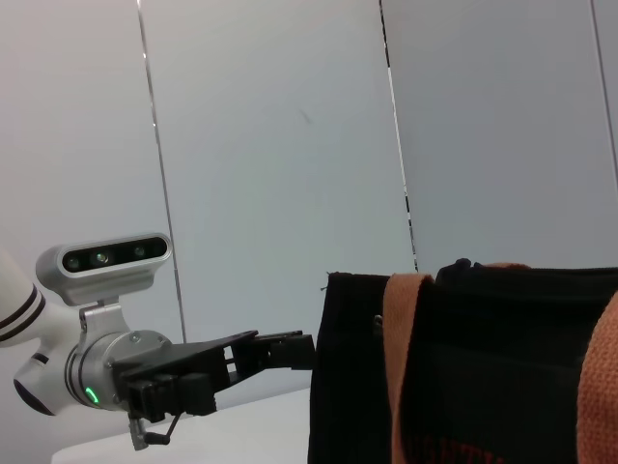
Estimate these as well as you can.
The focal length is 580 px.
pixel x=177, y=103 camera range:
85 cm
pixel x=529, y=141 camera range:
74 cm
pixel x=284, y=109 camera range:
91 cm
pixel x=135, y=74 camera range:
83 cm
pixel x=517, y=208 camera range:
78 cm
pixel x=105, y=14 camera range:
82 cm
